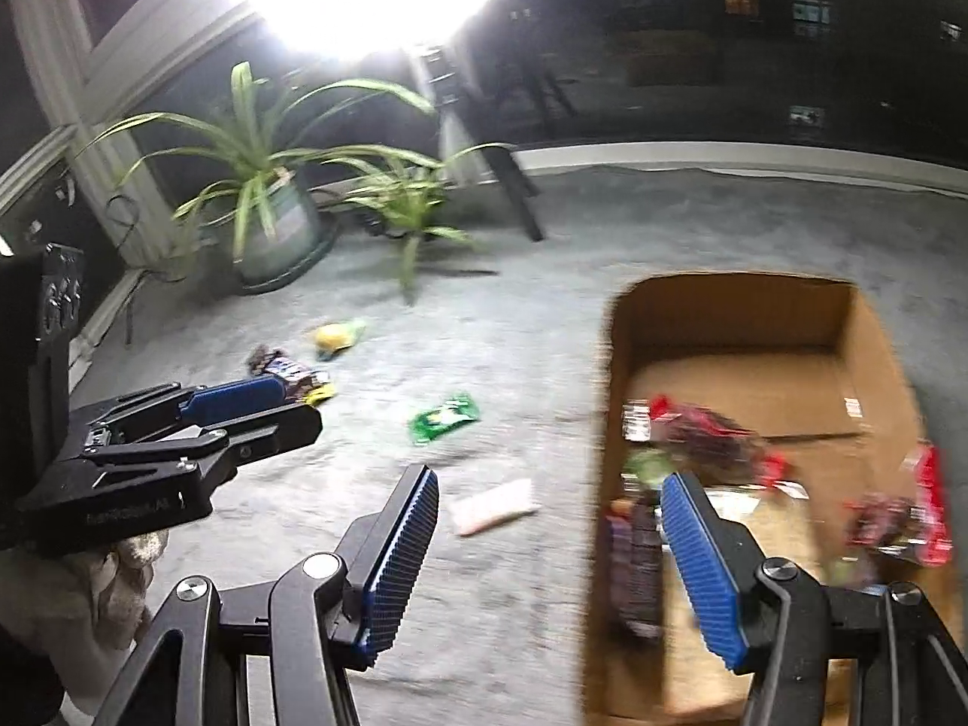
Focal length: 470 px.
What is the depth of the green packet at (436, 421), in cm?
33.9
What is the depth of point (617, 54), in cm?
43.5
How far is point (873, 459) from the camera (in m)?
0.23
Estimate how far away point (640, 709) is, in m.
0.17
